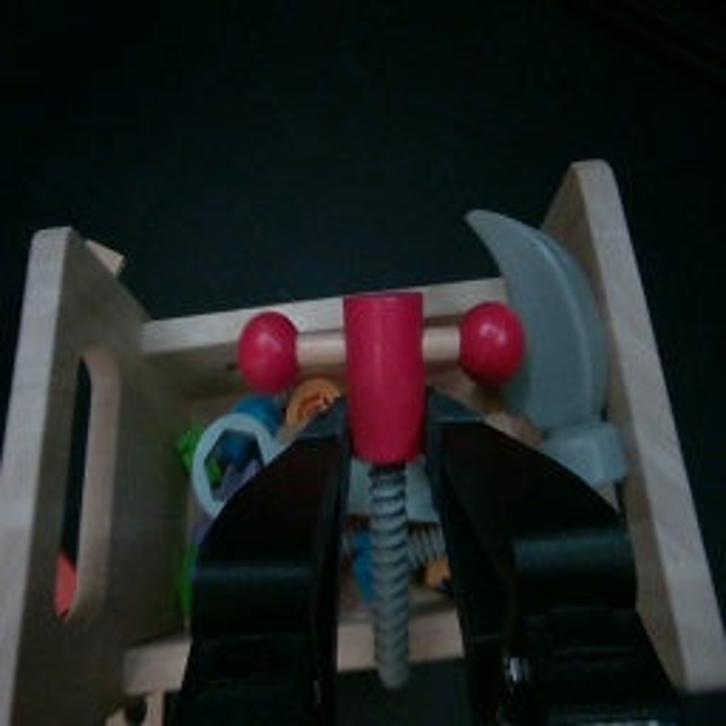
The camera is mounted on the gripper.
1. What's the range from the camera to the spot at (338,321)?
approximately 194 millimeters
